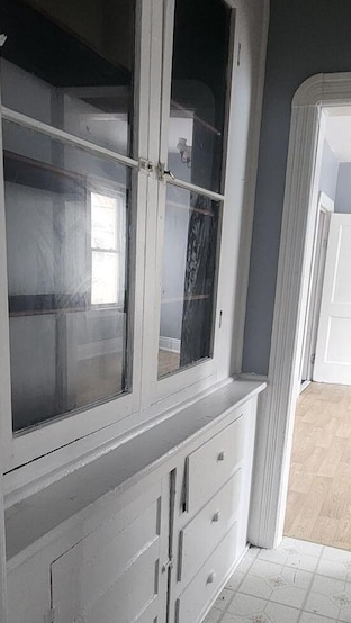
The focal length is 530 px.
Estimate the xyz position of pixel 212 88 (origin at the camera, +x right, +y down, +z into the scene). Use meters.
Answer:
(0.15, -0.79, 2.11)

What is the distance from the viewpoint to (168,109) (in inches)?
67.4

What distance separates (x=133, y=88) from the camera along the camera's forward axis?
156 cm

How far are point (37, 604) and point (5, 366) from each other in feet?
1.59

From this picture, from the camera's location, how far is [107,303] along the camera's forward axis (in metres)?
1.53

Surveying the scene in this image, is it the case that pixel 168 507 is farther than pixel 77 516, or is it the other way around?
pixel 168 507

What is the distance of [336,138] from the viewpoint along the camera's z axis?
529 cm

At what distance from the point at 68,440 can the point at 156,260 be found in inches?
25.9

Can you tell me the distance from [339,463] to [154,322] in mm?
2580

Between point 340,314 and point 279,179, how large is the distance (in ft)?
13.4

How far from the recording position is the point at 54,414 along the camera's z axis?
131cm

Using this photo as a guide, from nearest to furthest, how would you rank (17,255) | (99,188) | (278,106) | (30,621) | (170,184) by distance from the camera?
(30,621) → (17,255) → (99,188) → (170,184) → (278,106)

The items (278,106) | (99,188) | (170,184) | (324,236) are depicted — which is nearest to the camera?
(99,188)

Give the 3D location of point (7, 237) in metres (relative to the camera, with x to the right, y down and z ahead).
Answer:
(-0.34, -0.14, 1.18)

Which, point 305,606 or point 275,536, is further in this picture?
point 275,536

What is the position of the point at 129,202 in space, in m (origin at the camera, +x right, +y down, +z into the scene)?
(-0.12, -0.29, 1.59)

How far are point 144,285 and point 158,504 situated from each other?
0.66 m

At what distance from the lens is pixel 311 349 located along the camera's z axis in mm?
6283

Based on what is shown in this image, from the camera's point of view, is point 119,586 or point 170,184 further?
point 170,184

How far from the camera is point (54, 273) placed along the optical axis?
1.34 metres

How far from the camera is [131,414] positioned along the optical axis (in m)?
1.60

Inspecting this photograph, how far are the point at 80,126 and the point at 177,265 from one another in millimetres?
656

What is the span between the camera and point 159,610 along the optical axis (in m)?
1.58
